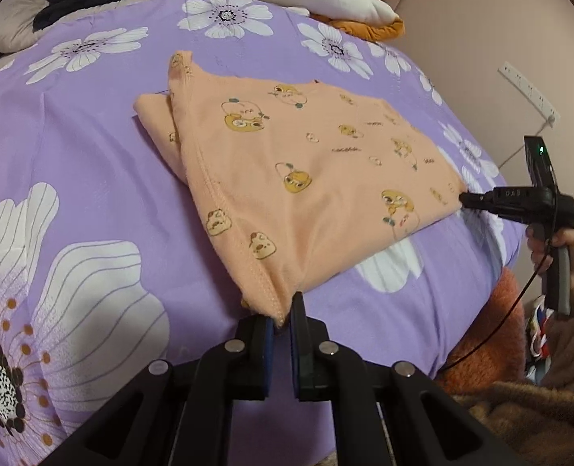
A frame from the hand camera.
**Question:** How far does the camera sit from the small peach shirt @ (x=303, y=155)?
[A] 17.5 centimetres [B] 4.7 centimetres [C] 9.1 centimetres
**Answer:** A

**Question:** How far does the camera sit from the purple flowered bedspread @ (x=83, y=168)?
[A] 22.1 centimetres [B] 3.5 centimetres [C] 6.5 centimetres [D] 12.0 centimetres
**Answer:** D

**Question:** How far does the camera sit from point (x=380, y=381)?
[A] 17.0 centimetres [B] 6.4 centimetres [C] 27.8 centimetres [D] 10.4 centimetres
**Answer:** B

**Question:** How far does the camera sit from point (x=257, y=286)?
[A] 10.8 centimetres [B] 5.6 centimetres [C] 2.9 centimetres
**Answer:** A

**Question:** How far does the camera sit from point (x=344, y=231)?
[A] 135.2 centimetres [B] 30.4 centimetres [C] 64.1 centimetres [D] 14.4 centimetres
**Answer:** D

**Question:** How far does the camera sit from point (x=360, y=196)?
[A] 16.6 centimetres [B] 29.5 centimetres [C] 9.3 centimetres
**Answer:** A

